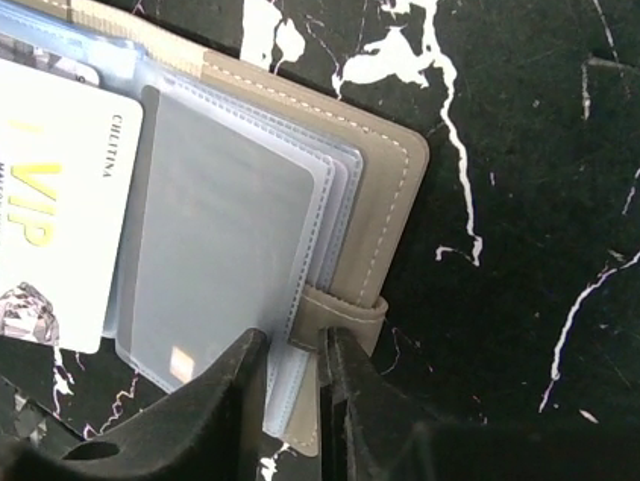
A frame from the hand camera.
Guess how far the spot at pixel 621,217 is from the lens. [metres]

Its depth is about 0.114 m.

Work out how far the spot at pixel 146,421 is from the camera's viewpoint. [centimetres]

Maybe 8.4 cm.

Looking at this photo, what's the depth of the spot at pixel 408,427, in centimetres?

It's 8.1 cm away.

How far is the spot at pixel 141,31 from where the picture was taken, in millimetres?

Close to 150 mm.

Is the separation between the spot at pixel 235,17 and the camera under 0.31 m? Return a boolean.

true

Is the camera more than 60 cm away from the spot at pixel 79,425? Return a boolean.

false

